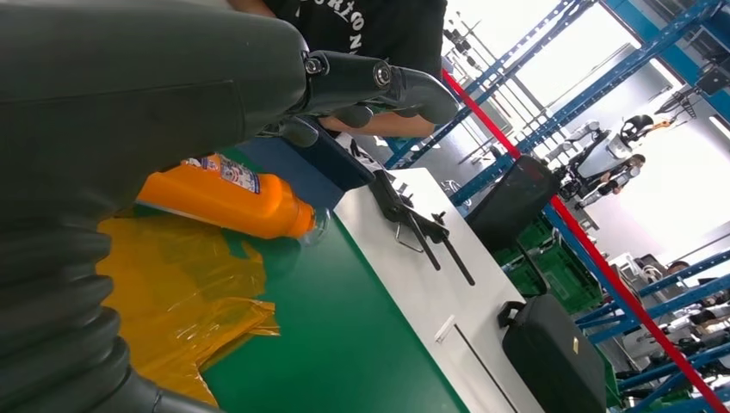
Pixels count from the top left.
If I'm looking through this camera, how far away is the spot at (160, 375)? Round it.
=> About 29 centimeters.
